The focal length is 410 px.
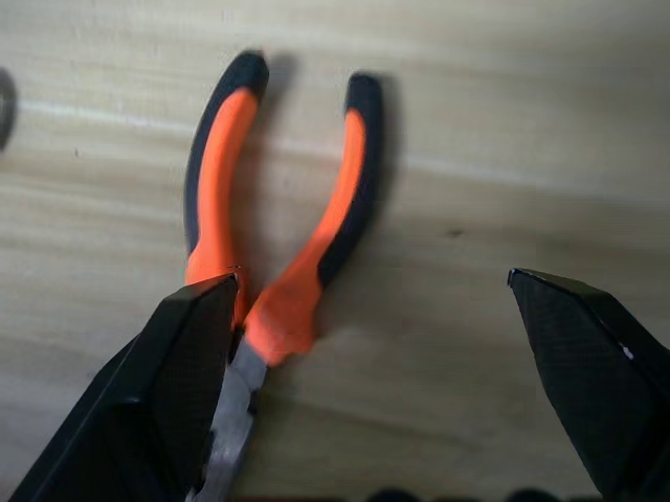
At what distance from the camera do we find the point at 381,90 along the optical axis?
0.140 meters

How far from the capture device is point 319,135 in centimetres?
13.9

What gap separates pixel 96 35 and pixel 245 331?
0.413ft

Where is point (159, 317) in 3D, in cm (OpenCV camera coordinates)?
(-3.0, 1.2, 7.3)

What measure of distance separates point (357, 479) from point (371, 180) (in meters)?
0.091

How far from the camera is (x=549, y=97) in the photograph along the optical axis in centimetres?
13.9

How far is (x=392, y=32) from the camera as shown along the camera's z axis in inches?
5.71

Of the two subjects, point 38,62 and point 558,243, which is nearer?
point 558,243

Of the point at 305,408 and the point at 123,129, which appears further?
the point at 123,129

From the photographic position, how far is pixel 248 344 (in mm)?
119

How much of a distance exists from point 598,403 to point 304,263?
3.09 inches

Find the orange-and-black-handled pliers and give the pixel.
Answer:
(286,311)

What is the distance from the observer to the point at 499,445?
0.401 feet

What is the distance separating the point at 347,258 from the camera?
13.0cm

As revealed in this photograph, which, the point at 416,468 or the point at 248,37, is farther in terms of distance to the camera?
the point at 248,37

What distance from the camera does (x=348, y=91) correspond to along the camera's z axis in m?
0.137

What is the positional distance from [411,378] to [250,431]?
0.167 ft

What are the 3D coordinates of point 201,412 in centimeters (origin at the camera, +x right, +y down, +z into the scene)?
(-2.4, 3.0, 7.7)
